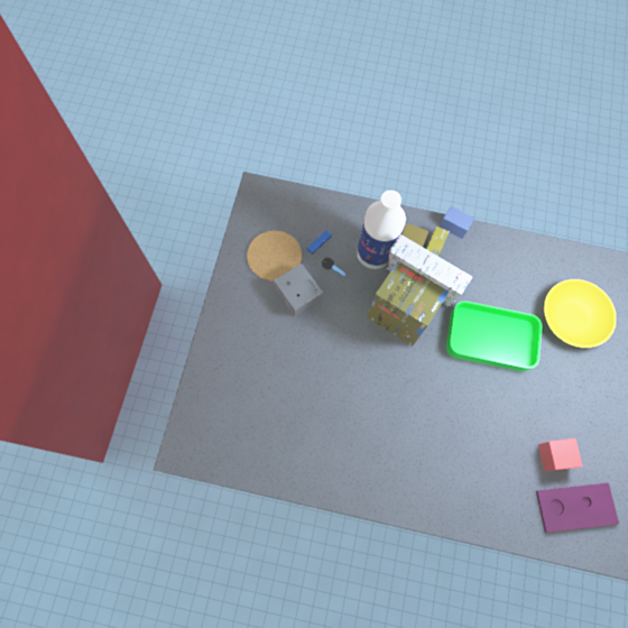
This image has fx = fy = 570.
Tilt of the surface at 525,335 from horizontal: 0°
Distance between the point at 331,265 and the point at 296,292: 9.4 cm
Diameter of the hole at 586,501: 1.6 cm
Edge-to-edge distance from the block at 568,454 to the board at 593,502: 2.8 cm
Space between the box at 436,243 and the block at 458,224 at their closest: 1.8 cm
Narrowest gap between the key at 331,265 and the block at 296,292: 3.6 cm
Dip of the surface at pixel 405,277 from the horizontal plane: 0°
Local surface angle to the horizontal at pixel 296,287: 1°
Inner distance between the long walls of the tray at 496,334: 9.2 cm
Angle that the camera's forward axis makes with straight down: 19°
